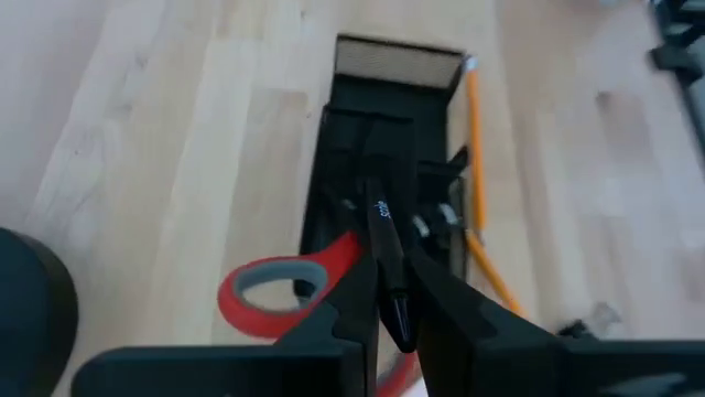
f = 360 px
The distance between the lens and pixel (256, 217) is 26.7 cm.
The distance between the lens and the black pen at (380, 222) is 11.9 cm.
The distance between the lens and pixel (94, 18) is 31.5 cm.
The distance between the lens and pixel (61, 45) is 30.1 cm.
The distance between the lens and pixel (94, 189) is 26.1 cm.
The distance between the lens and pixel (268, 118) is 29.8 cm.
